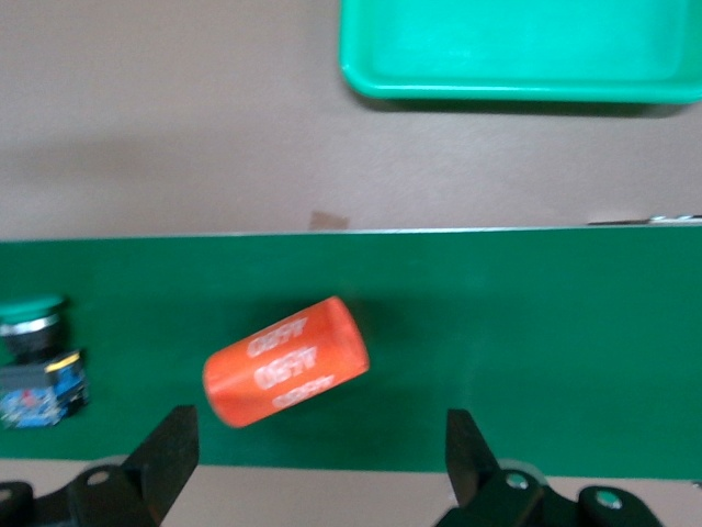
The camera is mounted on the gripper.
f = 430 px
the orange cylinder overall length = 7.7 centimetres
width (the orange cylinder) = 3.9 centimetres
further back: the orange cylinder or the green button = the green button
